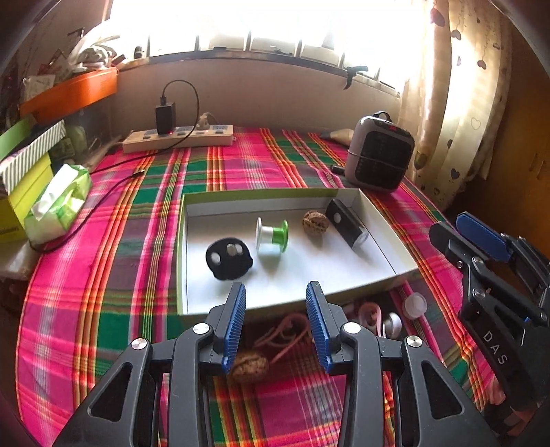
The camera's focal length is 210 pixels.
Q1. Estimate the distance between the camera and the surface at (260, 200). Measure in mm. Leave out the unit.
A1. 257

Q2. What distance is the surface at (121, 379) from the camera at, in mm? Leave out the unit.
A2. 46

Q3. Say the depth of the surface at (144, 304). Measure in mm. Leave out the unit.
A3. 161

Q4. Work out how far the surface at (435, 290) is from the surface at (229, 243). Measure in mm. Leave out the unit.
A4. 269

